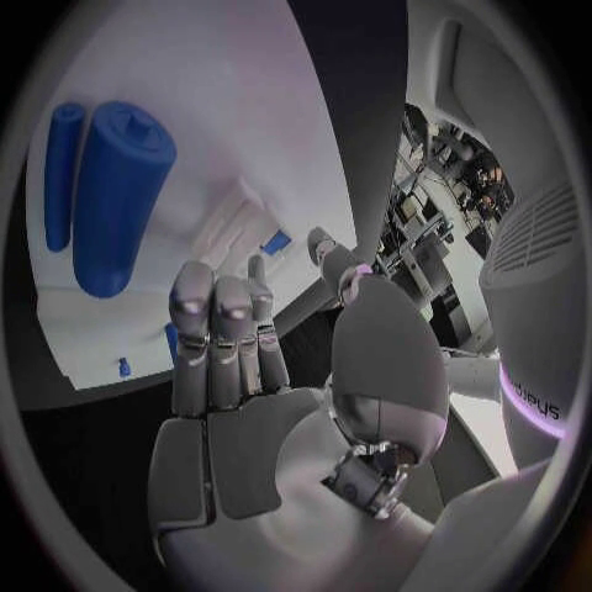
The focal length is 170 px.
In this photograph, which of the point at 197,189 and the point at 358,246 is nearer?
the point at 197,189

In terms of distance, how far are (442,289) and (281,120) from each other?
4.522ft

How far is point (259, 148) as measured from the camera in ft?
0.275

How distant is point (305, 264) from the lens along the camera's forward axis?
0.253 meters

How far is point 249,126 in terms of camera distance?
7.0 centimetres

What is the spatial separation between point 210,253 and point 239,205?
39 mm

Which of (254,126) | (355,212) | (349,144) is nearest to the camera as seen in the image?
(254,126)

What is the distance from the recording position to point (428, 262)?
0.989m

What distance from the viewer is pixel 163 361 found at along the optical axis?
221mm

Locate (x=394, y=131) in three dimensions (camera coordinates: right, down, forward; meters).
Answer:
(0.102, -0.131, 0.117)

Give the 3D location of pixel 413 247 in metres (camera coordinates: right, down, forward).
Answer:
(0.928, -0.285, 1.051)

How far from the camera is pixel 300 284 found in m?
0.314

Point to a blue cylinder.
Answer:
(117, 196)

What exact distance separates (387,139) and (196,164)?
17.3 centimetres

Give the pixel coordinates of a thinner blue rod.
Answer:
(59, 174)

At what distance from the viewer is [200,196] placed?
0.086 m

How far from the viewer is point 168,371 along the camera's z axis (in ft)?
0.930

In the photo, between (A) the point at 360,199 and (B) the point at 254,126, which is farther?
(A) the point at 360,199

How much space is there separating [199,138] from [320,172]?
3.76 inches
